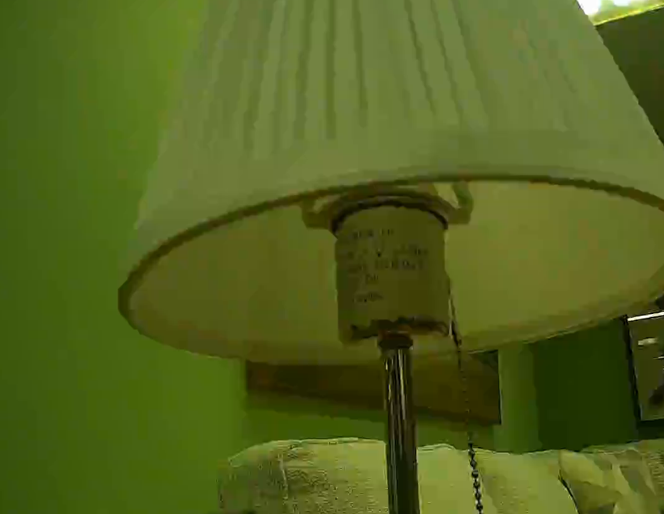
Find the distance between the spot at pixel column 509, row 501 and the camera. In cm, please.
about 124.8 cm

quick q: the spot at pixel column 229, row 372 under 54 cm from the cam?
no

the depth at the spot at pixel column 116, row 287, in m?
about 0.919 m

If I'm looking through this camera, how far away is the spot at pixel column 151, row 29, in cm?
about 112.0 cm

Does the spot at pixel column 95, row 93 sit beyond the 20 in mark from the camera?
yes

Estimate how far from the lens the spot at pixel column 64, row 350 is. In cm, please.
about 82.1 cm

